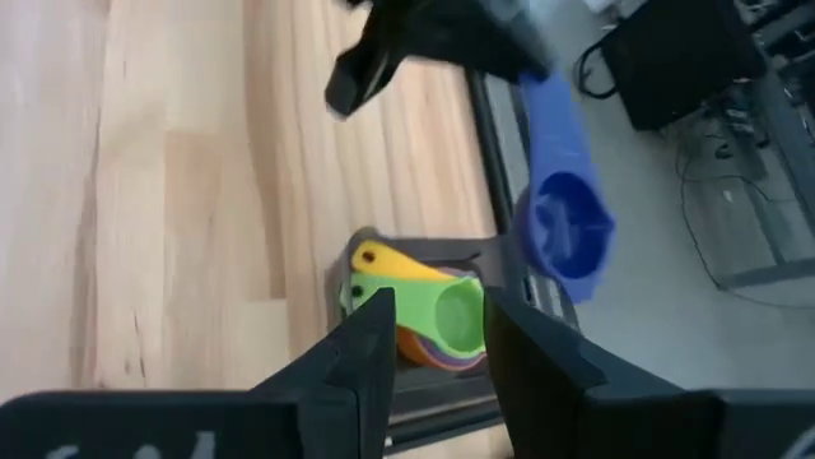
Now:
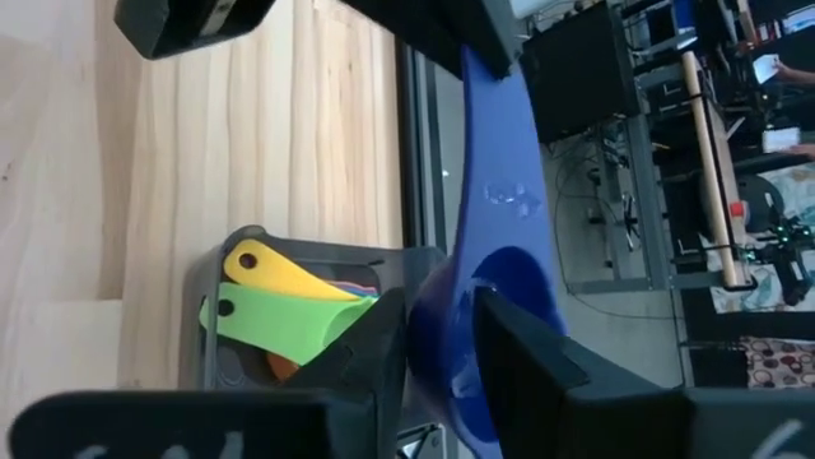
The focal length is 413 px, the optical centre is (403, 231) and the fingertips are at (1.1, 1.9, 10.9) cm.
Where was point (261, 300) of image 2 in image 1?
[382, 283]
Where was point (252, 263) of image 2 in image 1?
[372, 258]
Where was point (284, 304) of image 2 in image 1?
[399, 285]
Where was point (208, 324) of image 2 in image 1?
[346, 305]
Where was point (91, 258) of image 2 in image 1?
[263, 270]
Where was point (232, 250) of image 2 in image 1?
[356, 250]
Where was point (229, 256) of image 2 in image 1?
[355, 255]
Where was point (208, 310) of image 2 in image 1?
[345, 295]
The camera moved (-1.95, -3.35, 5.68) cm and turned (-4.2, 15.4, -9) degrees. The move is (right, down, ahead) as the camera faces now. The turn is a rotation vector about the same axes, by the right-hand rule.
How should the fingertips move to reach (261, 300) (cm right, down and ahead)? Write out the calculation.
Same point in image 1: (382, 283)
Lens distortion: small
Corrected for the turn = (382, 283) rotated by (4.2, -15.4, 9) degrees = (261, 241)
Shift in y = 241 - 300 = -59 px
Pixels from centre = 241 - 231 = 10 px
Depth = (focal length * move down - pixels from centre * move ahead) / shift = (413 * (-3.35) - 10 * 5.68) / (-59) = (-1383.55 - 56.8) / (-59) = -1440.35 / (-59) = 24.4 cm
Right of the camera = (x - centre x) * depth / focal length = (261 - 403) * 24.4 / 413 = -8.4 cm
Down from the camera = (y - centre y) * depth / focal length = (300 - 231) * 24.4 / 413 = 4.1 cm
Offset = (right, down, depth) - fingertips = (-8.4, 4.1, 24.4) - (1.1, 1.9, 10.9) = (-9.5, 2.2, 13.5) cm
If I closed now, would that point be between the fingertips? no
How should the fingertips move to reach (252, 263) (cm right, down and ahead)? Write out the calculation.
Same point in image 1: (372, 258)
Lens distortion: small
Corrected for the turn = (372, 258) rotated by (4.2, -15.4, 9) degrees = (254, 214)
Shift in y = 214 - 263 = -49 px
Pixels from centre = 214 - 231 = -17 px
Depth = (focal length * move down - pixels from centre * move ahead) / shift = (413 * (-3.35) - (-17) * 5.68) / (-49) = (-1383.55 - (-96.56)) / (-49) = -1286.99 / (-49) = 26.3 cm
Right of the camera = (x - centre x) * depth / focal length = (252 - 403) * 26.3 / 413 = -9.6 cm
Down from the camera = (y - centre y) * depth / focal length = (263 - 231) * 26.3 / 413 = 2.0 cm
Offset = (right, down, depth) - fingertips = (-9.6, 2.0, 26.3) - (1.1, 1.9, 10.9) = (-10.7, 0.1, 15.4) cm
If I closed now, would that point be between the fingertips? no
